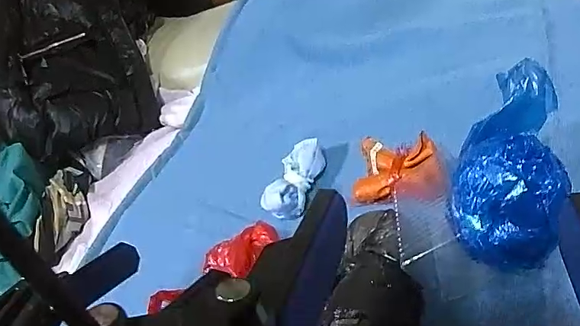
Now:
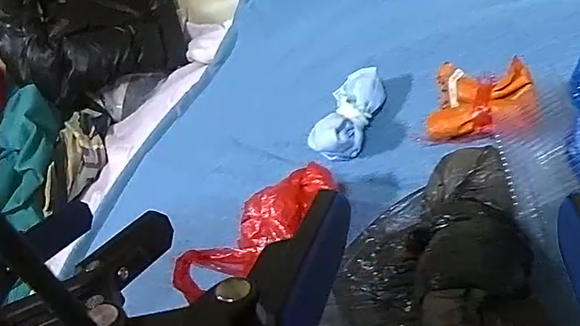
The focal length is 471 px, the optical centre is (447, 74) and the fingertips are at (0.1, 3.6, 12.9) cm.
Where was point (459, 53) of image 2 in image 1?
[389, 125]
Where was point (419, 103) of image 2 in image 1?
[352, 169]
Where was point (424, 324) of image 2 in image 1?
out of view
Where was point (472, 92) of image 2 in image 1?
[389, 162]
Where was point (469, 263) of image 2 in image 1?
[365, 300]
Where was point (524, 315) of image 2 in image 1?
out of view
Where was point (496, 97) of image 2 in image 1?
[407, 166]
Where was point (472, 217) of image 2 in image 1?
[370, 265]
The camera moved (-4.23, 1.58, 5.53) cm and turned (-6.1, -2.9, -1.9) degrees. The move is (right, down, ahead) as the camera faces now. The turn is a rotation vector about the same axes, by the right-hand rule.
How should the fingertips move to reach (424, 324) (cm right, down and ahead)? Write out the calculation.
Match in image 1: out of view, so can't triangulate
Estimated depth: about 15.7 cm
Right of the camera: about -0.8 cm
Down from the camera: about 9.3 cm
From the fingertips = (right, down, depth) - fingertips = (-0.8, 9.3, 15.7) - (0.1, 3.6, 12.9) = (-0.9, 5.7, 2.8) cm
Is that point where the fingertips would close? no
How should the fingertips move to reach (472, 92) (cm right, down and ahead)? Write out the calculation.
Match in image 1: (389, 162)
Lens distortion: small
Without the rotation = (389, 162) rotated by (6.1, 2.9, 1.9) degrees = (412, 109)
Parallax in x = 412 - 472 = -60 px
Pixels from centre = 412 - 447 = -35 px
Depth = (focal length * move right - pixels from centre * move ahead) / parallax = (471 * (-4.23) - (-35) * 5.53) / (-60) = (-1992.33 - (-193.55)) / (-60) = -1798.78 / (-60) = 30.0 cm
Right of the camera = (x - centre x) * depth / focal length = (472 - 447) * 30.0 / 471 = 1.6 cm
Down from the camera = (y - centre y) * depth / focal length = (92 - 74) * 30.0 / 471 = 1.1 cm
From the fingertips = (right, down, depth) - fingertips = (1.6, 1.1, 30.0) - (0.1, 3.6, 12.9) = (1.5, -2.5, 17.1) cm
Is that point where the fingertips would close? no
